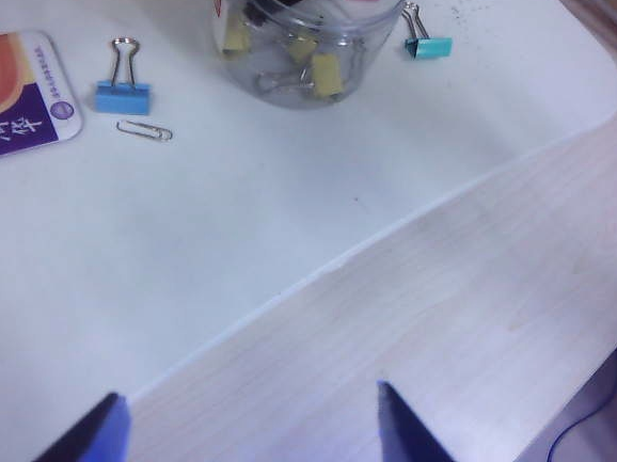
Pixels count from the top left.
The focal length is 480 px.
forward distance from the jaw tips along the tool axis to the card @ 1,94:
17 centimetres
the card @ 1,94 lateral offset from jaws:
14 centimetres to the left
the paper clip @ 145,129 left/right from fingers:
7 centimetres to the left
